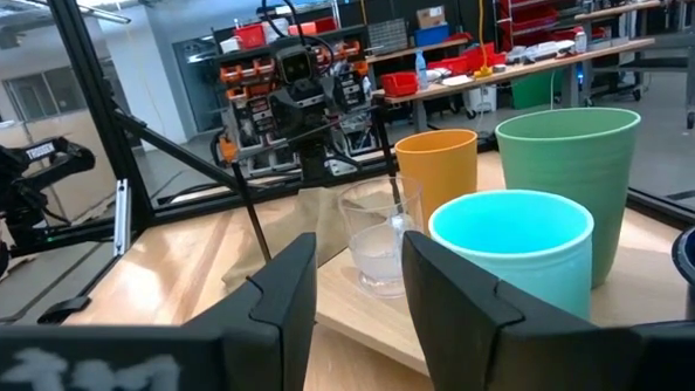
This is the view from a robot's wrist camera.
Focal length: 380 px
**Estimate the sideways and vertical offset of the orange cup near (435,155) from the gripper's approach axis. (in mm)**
86 millimetres right; 36 millimetres down

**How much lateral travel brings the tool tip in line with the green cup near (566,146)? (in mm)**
135 millimetres right

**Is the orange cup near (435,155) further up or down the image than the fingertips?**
up

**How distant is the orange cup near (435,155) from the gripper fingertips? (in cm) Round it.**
24 centimetres

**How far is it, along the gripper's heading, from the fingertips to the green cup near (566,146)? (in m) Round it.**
0.12 metres

